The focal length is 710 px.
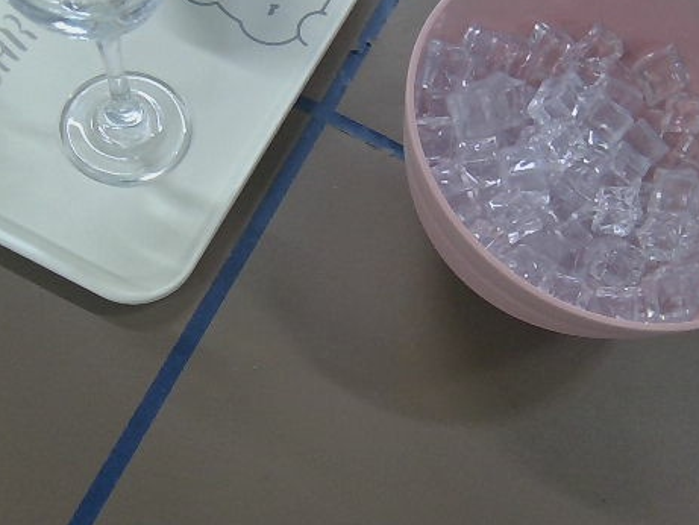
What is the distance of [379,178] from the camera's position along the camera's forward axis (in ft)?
1.343

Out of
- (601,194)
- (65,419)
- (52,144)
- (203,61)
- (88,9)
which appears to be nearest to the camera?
(88,9)

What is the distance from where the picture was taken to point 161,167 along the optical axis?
15.27 inches

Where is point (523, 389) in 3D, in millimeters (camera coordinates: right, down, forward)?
(93, 67, 375)

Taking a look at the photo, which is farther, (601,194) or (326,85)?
(326,85)

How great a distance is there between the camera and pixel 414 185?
1.076 ft

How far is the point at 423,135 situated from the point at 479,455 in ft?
0.534

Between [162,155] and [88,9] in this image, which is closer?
[88,9]

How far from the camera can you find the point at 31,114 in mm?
389

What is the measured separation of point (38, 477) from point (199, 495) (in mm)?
75

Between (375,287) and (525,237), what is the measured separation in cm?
8.8

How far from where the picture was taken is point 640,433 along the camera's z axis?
14.82 inches

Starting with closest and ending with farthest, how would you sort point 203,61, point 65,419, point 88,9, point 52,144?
point 88,9 < point 65,419 < point 52,144 < point 203,61

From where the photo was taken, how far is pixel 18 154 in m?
0.380

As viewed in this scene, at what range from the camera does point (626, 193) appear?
0.363 m

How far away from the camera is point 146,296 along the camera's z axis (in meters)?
0.353

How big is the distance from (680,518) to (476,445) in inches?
4.41

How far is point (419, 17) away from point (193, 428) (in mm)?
290

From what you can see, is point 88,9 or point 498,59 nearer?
point 88,9

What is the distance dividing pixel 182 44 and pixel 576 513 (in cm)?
34.0

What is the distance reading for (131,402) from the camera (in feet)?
1.118

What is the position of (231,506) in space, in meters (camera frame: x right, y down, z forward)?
(-0.057, 0.116, 0.330)

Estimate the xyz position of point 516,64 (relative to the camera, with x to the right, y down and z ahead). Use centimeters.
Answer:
(8.8, -10.5, 38.4)
